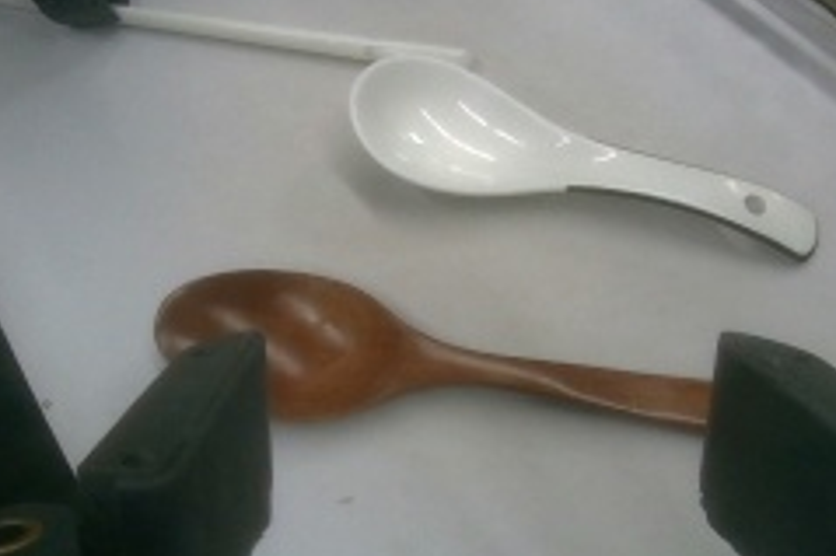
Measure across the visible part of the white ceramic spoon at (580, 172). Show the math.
Actual size ≈ 13.4 cm
Edge pixels: (351, 96), (812, 250)
Apparent size = √((812 − 351)² + (250 − 96)²) = 486 px
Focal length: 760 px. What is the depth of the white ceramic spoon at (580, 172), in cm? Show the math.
Distance = focal length × actual size ÷ apparent size = 760 × 13.4 ÷ 486 = 21.0 cm
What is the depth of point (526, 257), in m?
0.217
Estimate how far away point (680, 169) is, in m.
0.209
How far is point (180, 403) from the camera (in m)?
0.080
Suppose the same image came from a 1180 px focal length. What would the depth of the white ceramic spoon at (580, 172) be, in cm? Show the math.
Distance = focal length × actual size ÷ apparent size = 1180 × 13.4 ÷ 486 = 32.5 cm
